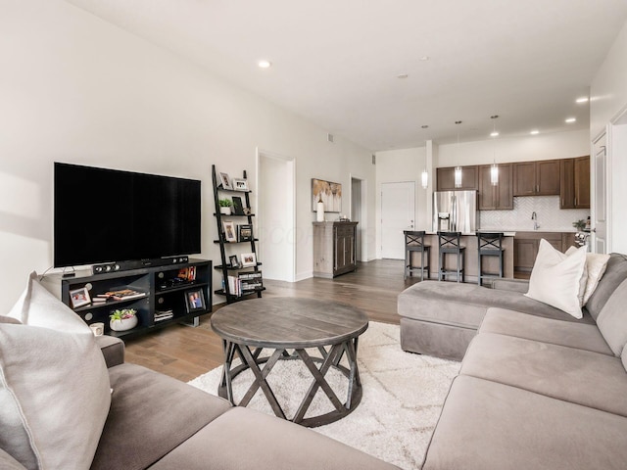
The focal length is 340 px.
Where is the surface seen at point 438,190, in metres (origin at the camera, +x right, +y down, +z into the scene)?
(3.04, -1.08, 8.23)

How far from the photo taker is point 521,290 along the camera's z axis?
289 cm

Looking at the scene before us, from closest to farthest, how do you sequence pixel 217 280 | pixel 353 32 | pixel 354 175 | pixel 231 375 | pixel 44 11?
pixel 231 375
pixel 44 11
pixel 353 32
pixel 217 280
pixel 354 175

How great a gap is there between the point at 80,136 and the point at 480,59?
167 inches

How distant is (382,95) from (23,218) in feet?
14.8

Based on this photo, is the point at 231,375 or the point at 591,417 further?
the point at 231,375

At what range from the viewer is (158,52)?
11.8 ft

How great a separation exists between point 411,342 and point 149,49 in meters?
3.81

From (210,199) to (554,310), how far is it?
362 cm

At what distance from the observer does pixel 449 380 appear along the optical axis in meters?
2.23

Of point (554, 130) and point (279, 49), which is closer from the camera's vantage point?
point (279, 49)

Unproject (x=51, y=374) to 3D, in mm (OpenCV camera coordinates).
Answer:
(-602, 321, 777)

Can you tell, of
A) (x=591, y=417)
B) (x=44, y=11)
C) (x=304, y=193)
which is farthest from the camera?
(x=304, y=193)

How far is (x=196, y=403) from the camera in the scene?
3.83ft

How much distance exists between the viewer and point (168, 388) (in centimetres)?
126

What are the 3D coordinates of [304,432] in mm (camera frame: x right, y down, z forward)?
(-29, 607, 1041)

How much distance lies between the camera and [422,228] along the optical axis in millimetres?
8508

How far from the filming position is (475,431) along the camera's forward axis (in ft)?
3.34

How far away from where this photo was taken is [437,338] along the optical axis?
8.42 feet

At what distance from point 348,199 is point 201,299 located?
15.4 feet

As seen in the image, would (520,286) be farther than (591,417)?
Yes

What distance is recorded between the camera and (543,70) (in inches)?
168

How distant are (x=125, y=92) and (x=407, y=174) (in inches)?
271
